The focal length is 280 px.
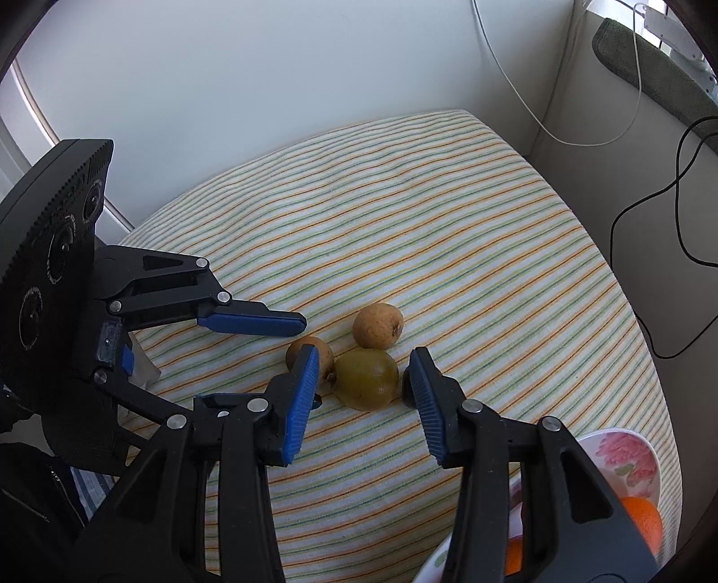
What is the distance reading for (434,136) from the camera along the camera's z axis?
229 mm

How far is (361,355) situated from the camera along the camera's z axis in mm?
124

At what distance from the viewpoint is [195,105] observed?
0.172 m

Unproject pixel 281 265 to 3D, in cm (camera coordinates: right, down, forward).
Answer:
(-5.1, -1.2, 17.3)

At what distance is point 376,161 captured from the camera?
0.215 m

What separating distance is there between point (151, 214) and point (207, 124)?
0.122m

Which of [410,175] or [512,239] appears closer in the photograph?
[512,239]

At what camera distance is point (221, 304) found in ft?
0.421

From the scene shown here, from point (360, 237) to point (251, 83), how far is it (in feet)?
0.564

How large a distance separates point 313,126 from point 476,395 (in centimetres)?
26.8

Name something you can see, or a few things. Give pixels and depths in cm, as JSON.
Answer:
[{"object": "green fruit", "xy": [366, 379], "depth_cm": 11.8}]

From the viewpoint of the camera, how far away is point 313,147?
23.1 centimetres

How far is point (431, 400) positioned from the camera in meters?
0.084

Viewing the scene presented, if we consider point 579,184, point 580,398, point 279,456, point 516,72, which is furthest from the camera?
point 579,184

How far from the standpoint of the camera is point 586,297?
144 mm

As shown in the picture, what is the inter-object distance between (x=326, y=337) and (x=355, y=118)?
0.225 m

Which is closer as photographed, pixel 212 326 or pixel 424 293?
pixel 212 326

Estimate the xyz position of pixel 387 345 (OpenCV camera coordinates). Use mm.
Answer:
(14, 31, 136)
